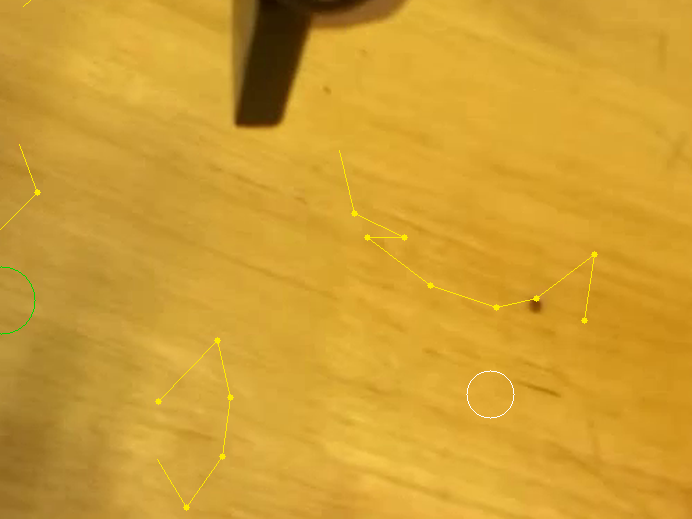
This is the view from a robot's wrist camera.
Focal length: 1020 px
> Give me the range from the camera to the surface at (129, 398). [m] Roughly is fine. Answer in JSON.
{"result_m": 0.24}
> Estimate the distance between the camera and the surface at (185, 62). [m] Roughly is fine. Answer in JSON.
{"result_m": 0.28}
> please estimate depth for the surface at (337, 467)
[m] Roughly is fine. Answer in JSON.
{"result_m": 0.25}
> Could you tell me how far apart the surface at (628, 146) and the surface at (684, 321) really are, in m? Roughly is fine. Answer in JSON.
{"result_m": 0.06}
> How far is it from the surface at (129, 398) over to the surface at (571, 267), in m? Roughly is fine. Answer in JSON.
{"result_m": 0.14}
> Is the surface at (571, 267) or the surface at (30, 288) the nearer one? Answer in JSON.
{"result": "surface at (30, 288)"}
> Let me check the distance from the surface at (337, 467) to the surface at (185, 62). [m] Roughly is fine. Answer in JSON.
{"result_m": 0.12}
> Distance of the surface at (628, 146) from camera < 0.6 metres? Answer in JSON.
{"result": true}
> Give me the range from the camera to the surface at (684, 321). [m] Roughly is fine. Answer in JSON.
{"result_m": 0.32}
